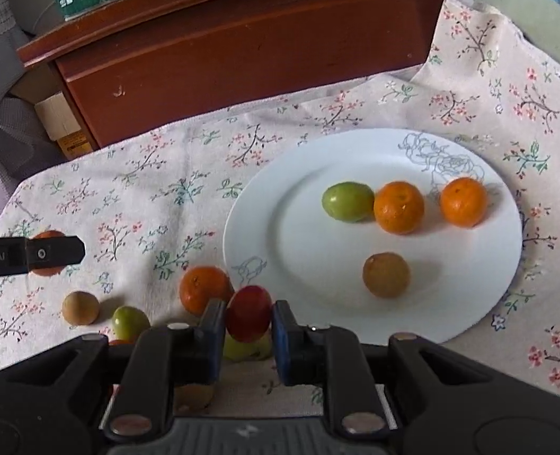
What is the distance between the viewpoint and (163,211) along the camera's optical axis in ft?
1.095

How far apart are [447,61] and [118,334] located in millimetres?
380

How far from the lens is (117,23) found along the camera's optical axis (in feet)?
1.065

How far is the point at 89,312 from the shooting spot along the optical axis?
10.16 inches

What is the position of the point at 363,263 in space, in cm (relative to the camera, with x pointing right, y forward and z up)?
(5.4, 24.8, -2.3)

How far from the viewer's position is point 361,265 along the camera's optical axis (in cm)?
24.8

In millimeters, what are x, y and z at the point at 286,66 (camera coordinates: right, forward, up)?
(9, 389, 168)

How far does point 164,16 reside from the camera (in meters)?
0.336

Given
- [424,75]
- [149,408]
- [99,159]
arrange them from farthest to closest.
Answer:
[99,159] > [424,75] > [149,408]

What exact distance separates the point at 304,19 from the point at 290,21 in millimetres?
14

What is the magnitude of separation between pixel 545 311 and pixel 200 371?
8.02 inches

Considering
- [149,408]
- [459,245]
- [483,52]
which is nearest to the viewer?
[149,408]

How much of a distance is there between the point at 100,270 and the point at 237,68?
0.798 ft

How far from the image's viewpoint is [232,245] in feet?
0.886

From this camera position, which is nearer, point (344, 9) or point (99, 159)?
point (344, 9)

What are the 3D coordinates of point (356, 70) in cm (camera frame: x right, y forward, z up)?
(8.4, 39.4, 16.7)

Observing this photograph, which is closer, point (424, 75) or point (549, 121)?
point (549, 121)

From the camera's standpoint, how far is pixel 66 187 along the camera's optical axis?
416 mm

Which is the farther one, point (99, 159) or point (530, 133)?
point (99, 159)

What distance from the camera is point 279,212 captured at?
0.967 feet

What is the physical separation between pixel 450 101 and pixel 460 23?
0.267 ft

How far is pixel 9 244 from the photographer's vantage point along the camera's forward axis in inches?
5.83

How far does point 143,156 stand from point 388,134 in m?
0.258
